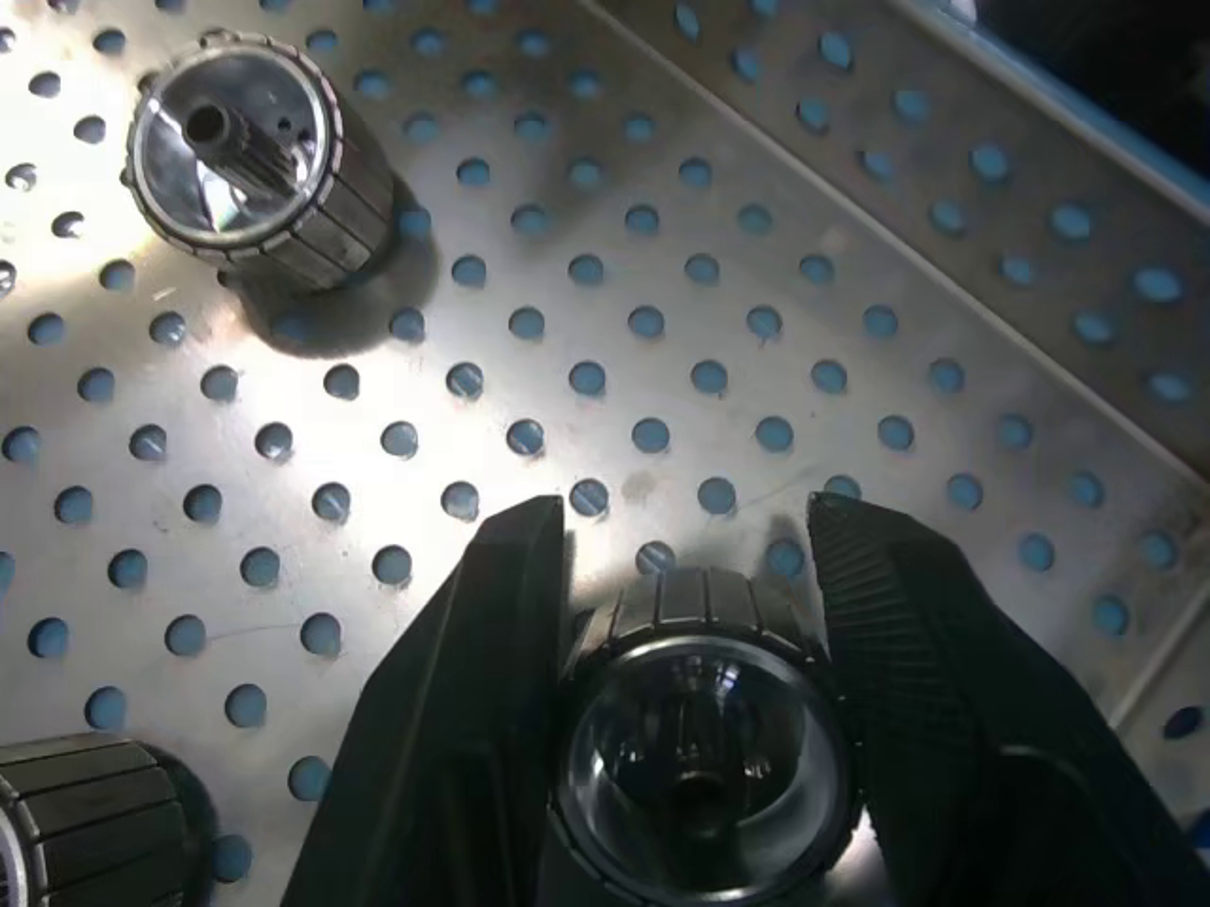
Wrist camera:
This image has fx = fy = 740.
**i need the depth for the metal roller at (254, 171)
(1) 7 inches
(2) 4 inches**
(2)

